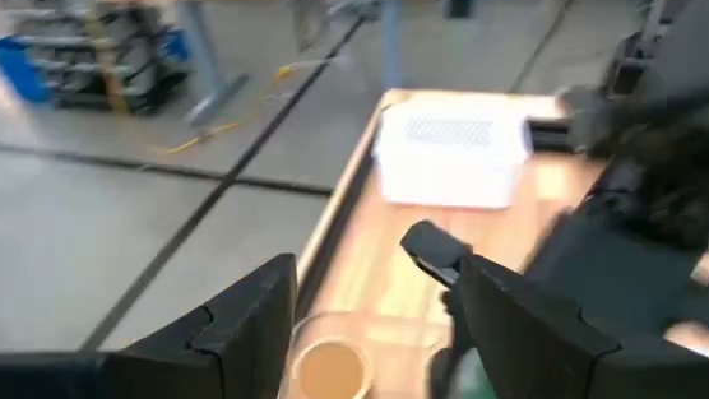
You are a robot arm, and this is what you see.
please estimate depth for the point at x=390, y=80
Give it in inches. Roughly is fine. ~97 inches.
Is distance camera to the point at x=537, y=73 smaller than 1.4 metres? No.
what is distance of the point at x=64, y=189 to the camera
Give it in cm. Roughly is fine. ~214 centimetres.
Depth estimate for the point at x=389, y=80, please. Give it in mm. ~2463 millimetres.
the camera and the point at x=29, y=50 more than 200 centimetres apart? Yes.
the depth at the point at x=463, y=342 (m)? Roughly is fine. ~0.20 metres.
